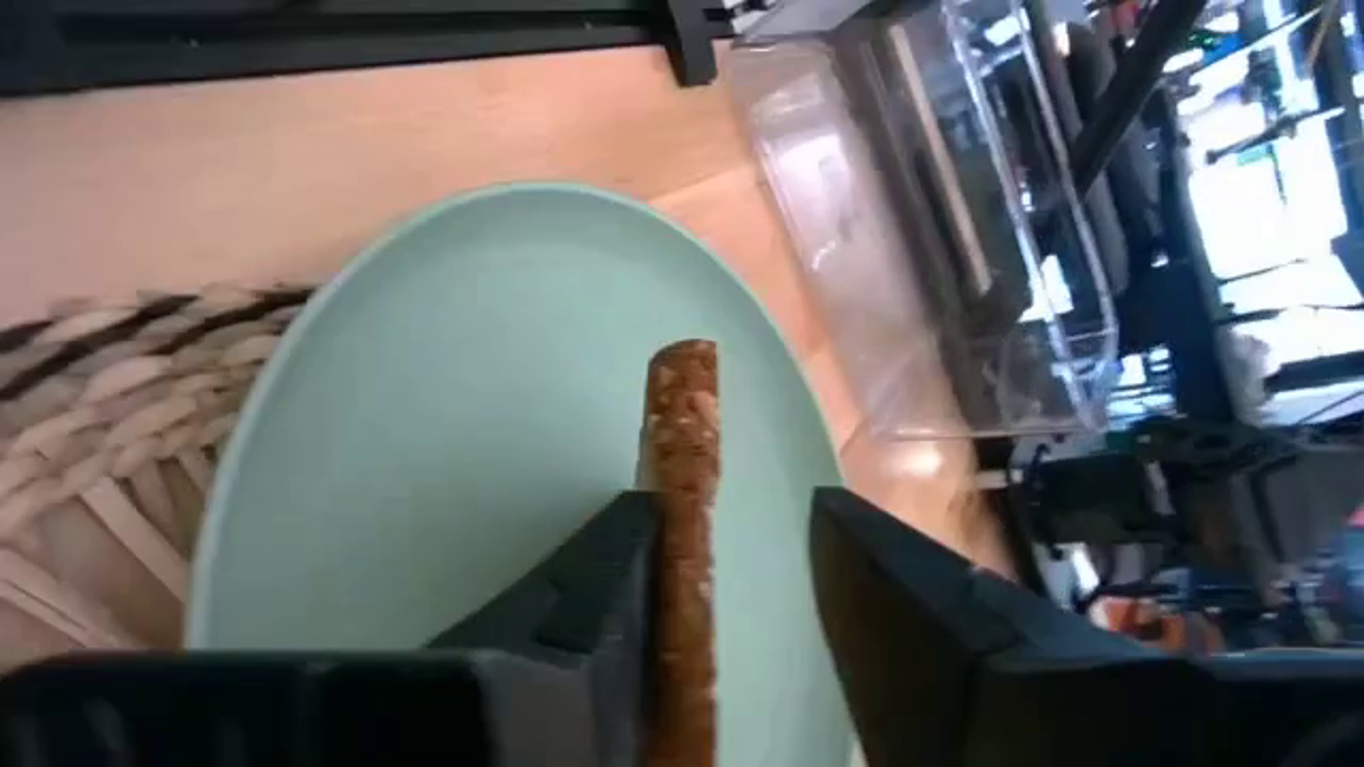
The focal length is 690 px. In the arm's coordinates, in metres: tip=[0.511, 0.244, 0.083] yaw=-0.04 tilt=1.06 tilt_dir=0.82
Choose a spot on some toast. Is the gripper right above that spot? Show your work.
Toast: pixel (683, 461)
Spot straight below the gripper: (472, 544)
Offset right in the picture ≈ -0.015 m, after correcting for the viewing angle (in raw pixels, the point is right of the landing spot)
Offset up in the picture ≈ 0.003 m
Picture right, in the arm's axes = (cos(yaw), sin(yaw)) = (cos(-0.04), sin(-0.04)) = (0.999, -0.040)
Picture up, in the arm's axes = (-sin(yaw), cos(yaw)) = (0.040, 0.999)
Move = offset right × picture right + offset up × picture up = -0.015 × (0.999, -0.040) + 0.003 × (0.040, 0.999) = (-0.015, 0.004) m
New position = tip + move = (0.511, 0.244) + (-0.015, 0.004) = (0.496, 0.248) m
Length of the move = √((-0.015)² + 0.004²) = 0.016 m
Lined up (within 0.02 m)? 0.016 < 0.02, so yes
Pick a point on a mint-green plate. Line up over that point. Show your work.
Mint-green plate: pixel (427, 384)
Spot straight below the gripper: (472, 544)
Offset right in the picture ≈ -0.017 m
Offset up in the picture ≈ 0.032 m
Picture right, in the arm's axes = (cos(yaw), sin(yaw)) = (cos(-0.04), sin(-0.04)) = (0.999, -0.040)
Picture up, in the arm's axes = (-sin(yaw), cos(yaw)) = (0.040, 0.999)
Move = offset right × picture right + offset up × picture up = -0.017 × (0.999, -0.040) + 0.032 × (0.040, 0.999) = (-0.016, 0.033) m
New position = tip + move = (0.511, 0.244) + (-0.016, 0.033) = (0.495, 0.277) m
Length of the move = √((-0.016)² + 0.033²) = 0.037 m
Lined up before moving (within 0.02 m)? 0.037 ≥ 0.02, so no
